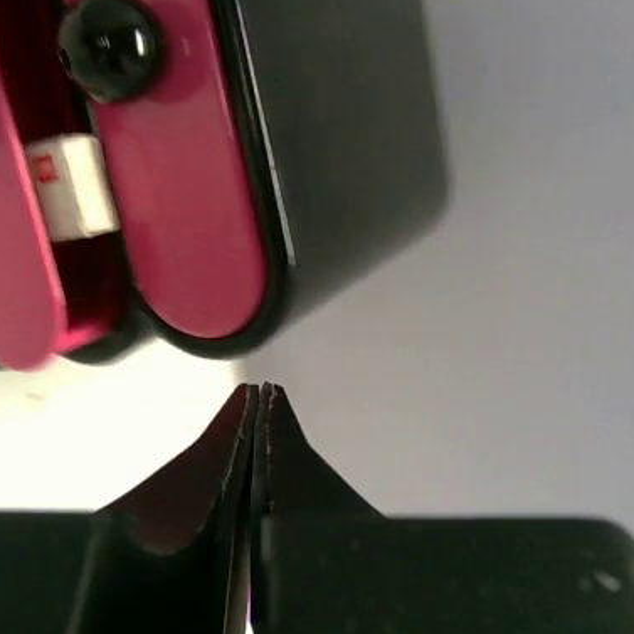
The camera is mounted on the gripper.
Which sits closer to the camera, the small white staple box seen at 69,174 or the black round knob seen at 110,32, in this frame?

the black round knob

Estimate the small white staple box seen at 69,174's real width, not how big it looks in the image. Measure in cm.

2.2 centimeters

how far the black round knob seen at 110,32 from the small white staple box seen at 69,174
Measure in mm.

45 millimeters

